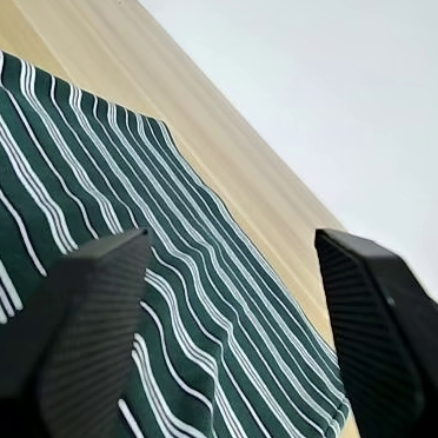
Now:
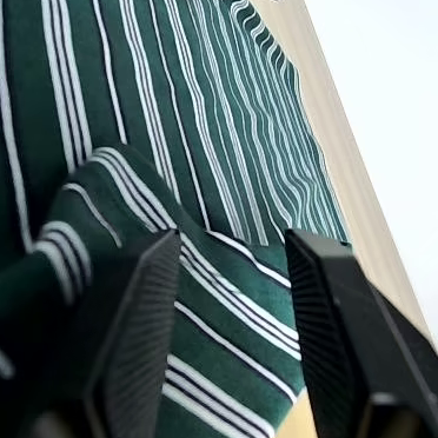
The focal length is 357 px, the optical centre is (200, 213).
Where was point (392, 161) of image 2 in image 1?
[320, 150]
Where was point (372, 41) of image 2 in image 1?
[249, 42]
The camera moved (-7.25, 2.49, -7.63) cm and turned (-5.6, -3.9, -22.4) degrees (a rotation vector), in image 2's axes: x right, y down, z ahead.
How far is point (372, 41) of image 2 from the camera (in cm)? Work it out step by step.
In image 1: (249, 42)
Lens distortion: small
Without the rotation = (249, 42) rotated by (5.6, 3.9, 22.4) degrees = (350, 34)
Disparity in x = 350 - 372 = -22 px
Pixels from centre = 350 - 200 = 150 px
Depth = (focal length * move right - pixels from centre * move ahead) / disparity = (357 * (-7.25) - 150 * (-7.63)) / (-22) = (-2588.25 - (-1144.5)) / (-22) = -1443.75 / (-22) = 65.6 cm
